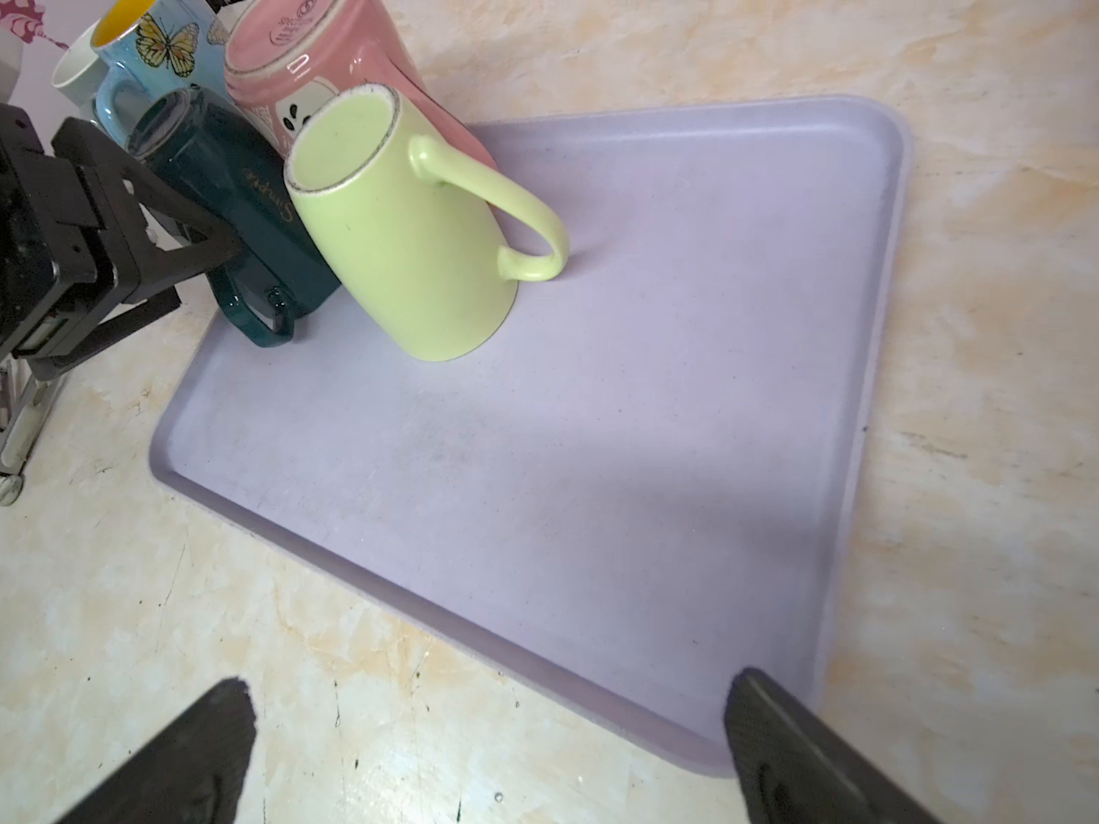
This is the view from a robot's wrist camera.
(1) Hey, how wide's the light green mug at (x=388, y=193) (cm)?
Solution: I'd say 7.7 cm.
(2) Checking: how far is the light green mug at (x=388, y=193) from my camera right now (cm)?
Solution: The depth is 19.4 cm.
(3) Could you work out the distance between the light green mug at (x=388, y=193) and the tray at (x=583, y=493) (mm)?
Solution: ~141 mm
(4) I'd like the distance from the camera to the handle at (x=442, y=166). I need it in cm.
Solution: Close to 19.4 cm.
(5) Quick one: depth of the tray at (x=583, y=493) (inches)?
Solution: It's roughly 8.6 in from the lens.
